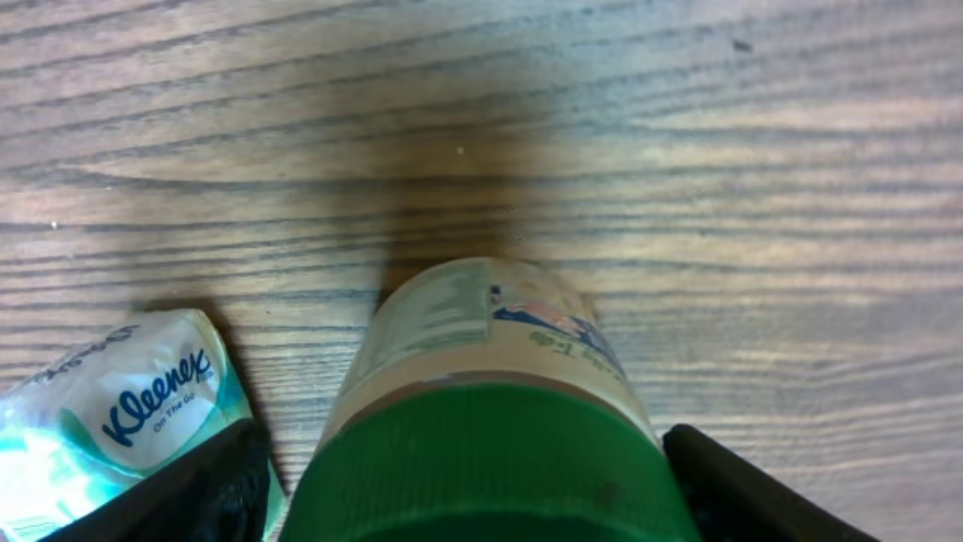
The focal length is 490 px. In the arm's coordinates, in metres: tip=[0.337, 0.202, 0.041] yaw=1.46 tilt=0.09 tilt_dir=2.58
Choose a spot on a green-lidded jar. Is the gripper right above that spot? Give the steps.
Green-lidded jar: at (489, 444)
Spot straight below the gripper: (471, 335)
Gap right in the image: about 0.000 m
Gap up in the image: about 0.024 m, ignoring height (the point only appears below the landing spot because of the viewpoint)
Image right, in the arm's axes = (cos(yaw), sin(yaw)) = (cos(1.46), sin(1.46)) = (0.111, 0.994)
Image up, in the arm's axes = (-sin(yaw), cos(yaw)) = (-0.994, 0.111)
Move = gap right * image right + gap up * image up = 0.000 * (0.111, 0.994) + 0.024 * (-0.994, 0.111) = (-0.024, 0.003) m
New position = tip + move = (0.337, 0.202) + (-0.024, 0.003) = (0.313, 0.205) m
Length of the move = sqrt((-0.024)^2 + 0.003^2) = 0.024 m
Lined up (within 0.02 m)? 0.024 >= 0.02, so no
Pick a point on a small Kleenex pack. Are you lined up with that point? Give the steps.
Small Kleenex pack: at (139, 396)
Spot straight below the gripper: (471, 335)
Gap right in the image: about -0.073 m
Gap up in the image: about 0.003 m
Image right, in the arm's axes = (cos(yaw), sin(yaw)) = (cos(1.46), sin(1.46)) = (0.111, 0.994)
Image up, in the arm's axes = (-sin(yaw), cos(yaw)) = (-0.994, 0.111)
Move = gap right * image right + gap up * image up = -0.073 * (0.111, 0.994) + 0.003 * (-0.994, 0.111) = (-0.011, -0.072) m
New position = tip + move = (0.337, 0.202) + (-0.011, -0.072) = (0.326, 0.130) m
Length of the move = sqrt((-0.011)^2 + (-0.072)^2) = 0.073 m
Lined up (within 0.02 m)? 0.073 >= 0.02, so no
